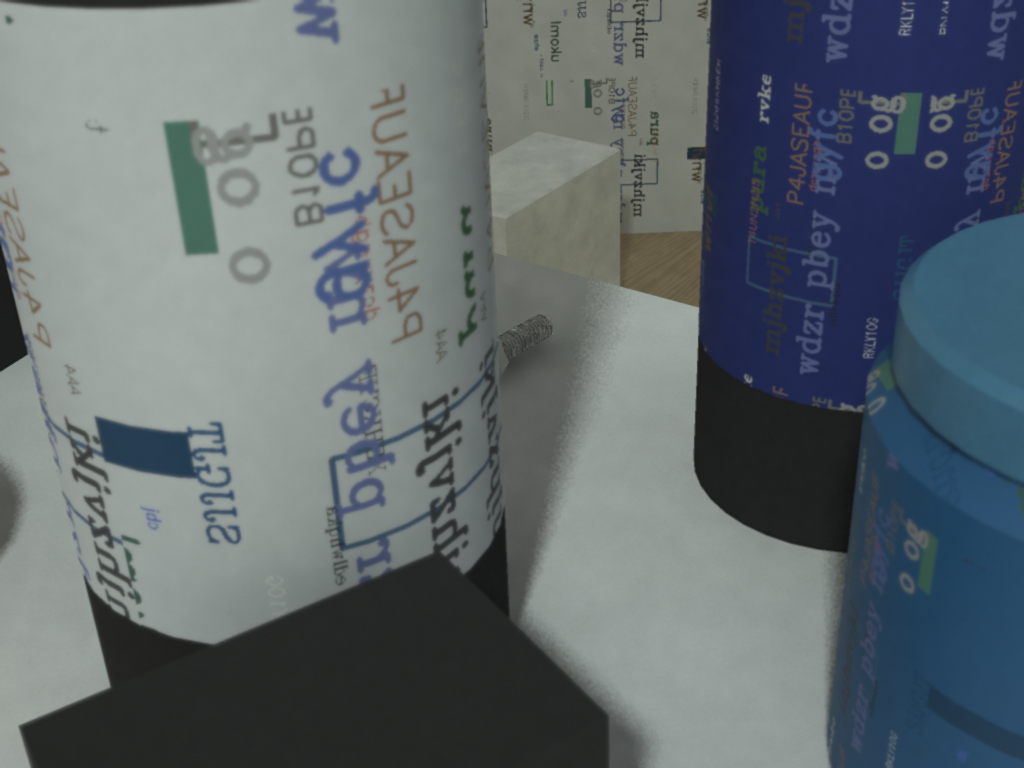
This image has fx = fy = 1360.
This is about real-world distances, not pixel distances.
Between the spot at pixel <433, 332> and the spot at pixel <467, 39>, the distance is 5 cm.
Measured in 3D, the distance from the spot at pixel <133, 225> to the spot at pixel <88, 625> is 14 cm.
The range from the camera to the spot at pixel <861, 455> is 23 cm.
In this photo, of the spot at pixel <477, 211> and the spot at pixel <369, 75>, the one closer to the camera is the spot at pixel <369, 75>.
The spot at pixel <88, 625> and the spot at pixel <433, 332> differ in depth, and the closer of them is the spot at pixel <433, 332>.
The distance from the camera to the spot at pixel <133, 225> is 20 cm.
